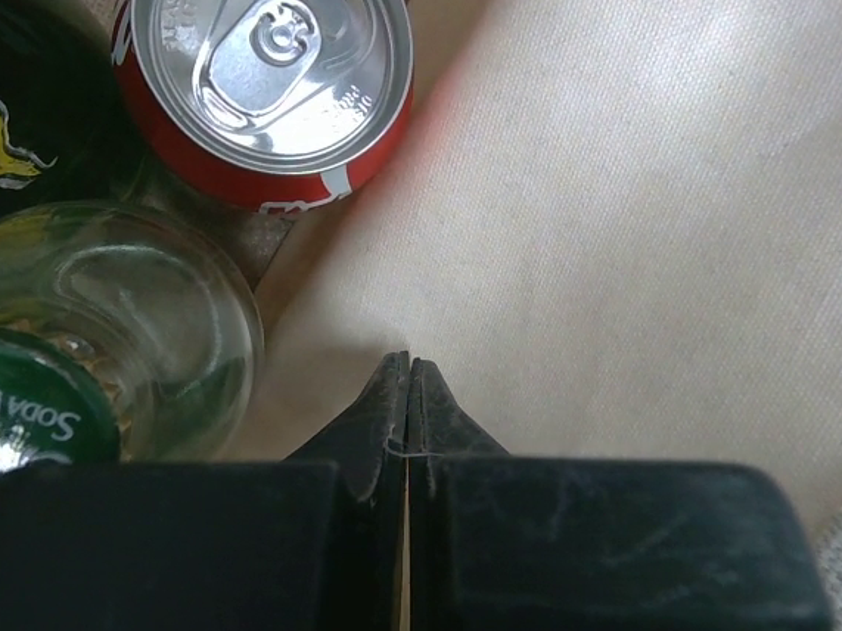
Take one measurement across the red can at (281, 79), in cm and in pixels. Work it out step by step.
True size ≈ 5.6 cm
Endpoints: (118, 79), (412, 79)
Apparent size = 412 − 118 = 294 px
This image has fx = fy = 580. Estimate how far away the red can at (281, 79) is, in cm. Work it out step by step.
Distance = focal length × true size / apparent size = 580 × 5.6 / 294 = 11.0 cm
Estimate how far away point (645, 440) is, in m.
0.14
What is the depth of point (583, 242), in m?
0.15
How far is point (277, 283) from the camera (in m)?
0.16
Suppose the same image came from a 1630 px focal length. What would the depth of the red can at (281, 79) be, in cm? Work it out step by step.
Distance = focal length × true size / apparent size = 1630 × 5.6 / 294 = 31.0 cm
